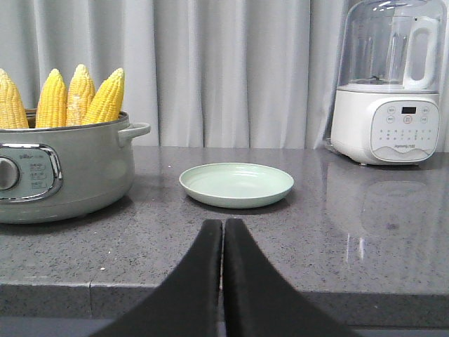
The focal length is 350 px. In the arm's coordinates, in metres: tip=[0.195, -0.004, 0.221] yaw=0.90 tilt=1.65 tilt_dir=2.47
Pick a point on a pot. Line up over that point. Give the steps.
Pot: pixel (66, 172)
Where the gripper would land: below the image
Gap right in the image ≈ -0.199 m
Gap up in the image ≈ 0.318 m
Image right, in the arm's axes = (cos(yaw), sin(yaw)) = (cos(0.90), sin(0.90)) = (0.622, 0.783)
Image up, in the arm's axes = (-sin(yaw), cos(yaw)) = (-0.783, 0.622)
Move = gap right × image right + gap up × image up = -0.199 × (0.622, 0.783) + 0.318 × (-0.783, 0.622) = (-0.373, 0.042) m
Goal = tip + move = (0.195, -0.004) + (-0.373, 0.042) = (-0.178, 0.038) m
Distance to move = √((-0.373)² + 0.042²) = 0.375 m
Lined up to begin with (within 0.02 m)? 0.375 ≥ 0.02, so no
